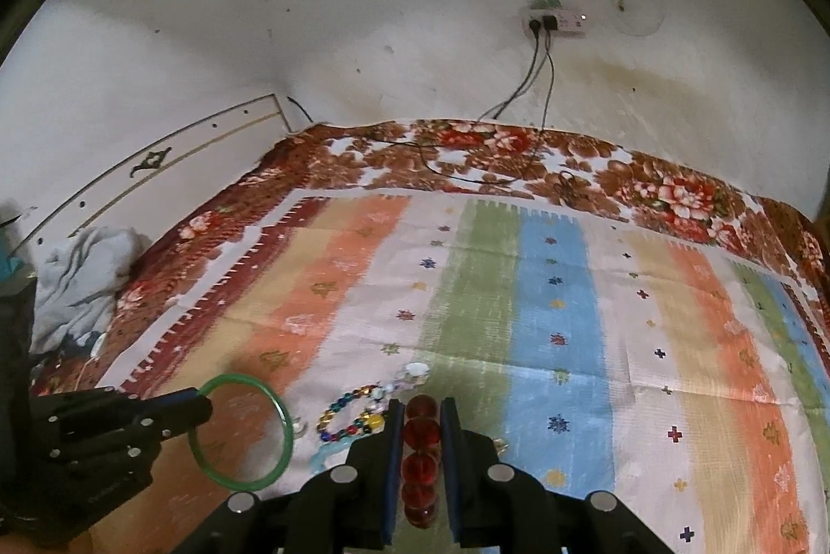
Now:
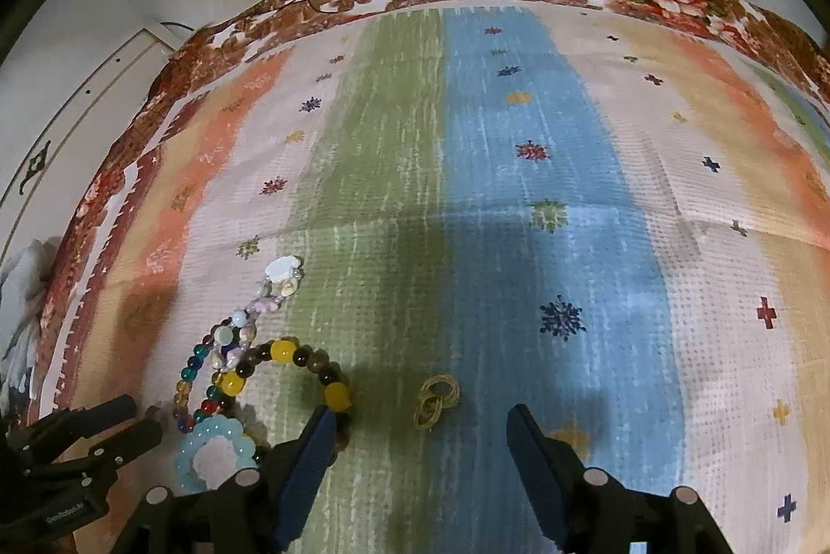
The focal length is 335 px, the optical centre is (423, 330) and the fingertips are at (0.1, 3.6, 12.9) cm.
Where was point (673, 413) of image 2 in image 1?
[608, 472]
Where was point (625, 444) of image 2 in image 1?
[582, 483]
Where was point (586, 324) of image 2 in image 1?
[569, 428]
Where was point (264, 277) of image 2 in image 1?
[403, 370]
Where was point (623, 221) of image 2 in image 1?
[597, 383]
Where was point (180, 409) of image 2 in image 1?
[325, 426]
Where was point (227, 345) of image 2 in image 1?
[378, 399]
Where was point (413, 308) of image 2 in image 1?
[489, 408]
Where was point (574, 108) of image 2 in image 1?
[587, 314]
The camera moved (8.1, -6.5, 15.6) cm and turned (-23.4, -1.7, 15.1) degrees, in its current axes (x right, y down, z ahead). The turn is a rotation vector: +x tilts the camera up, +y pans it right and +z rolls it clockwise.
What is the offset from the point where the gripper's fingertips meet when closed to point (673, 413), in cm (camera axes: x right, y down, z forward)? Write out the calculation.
Same point in image 1: (608, 472)
Lens distortion: too large to triangulate
Estimated depth ≈ 12.1 cm
Right of the camera ≈ 11.8 cm
Down from the camera ≈ 3.9 cm
Offset = (right, down, depth) - fingertips = (11.8, 3.9, 12.1) - (0.1, 3.6, 12.9) = (11.7, 0.3, -0.8) cm
Would closing now pinch that exact spot? no
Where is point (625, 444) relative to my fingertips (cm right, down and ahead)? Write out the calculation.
Same point in image 1: (582, 483)
Lens distortion: too large to triangulate
Estimated depth ≈ 12.2 cm
Right of the camera ≈ 8.9 cm
Down from the camera ≈ 5.1 cm
Offset = (right, down, depth) - fingertips = (8.9, 5.1, 12.2) - (0.1, 3.6, 12.9) = (8.8, 1.5, -0.7) cm
Would closing now pinch that exact spot? no
